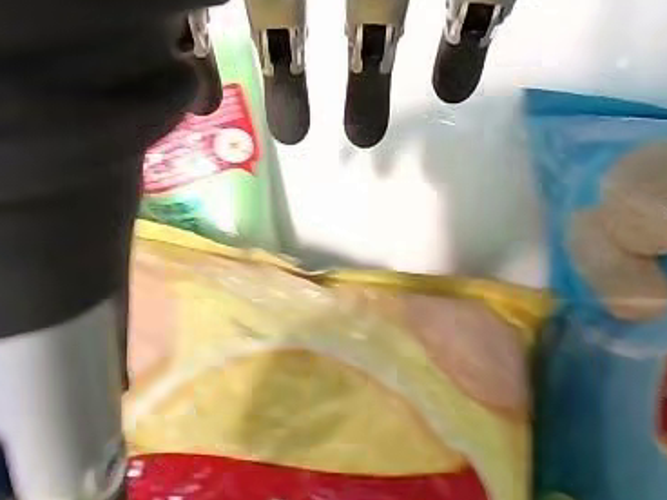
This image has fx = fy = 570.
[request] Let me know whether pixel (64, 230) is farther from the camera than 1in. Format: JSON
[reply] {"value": true}
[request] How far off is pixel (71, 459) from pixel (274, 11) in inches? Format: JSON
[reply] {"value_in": 4.2}
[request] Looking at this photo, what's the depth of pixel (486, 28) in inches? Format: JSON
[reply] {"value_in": 5.5}
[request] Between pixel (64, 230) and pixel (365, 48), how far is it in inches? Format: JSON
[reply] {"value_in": 4.2}
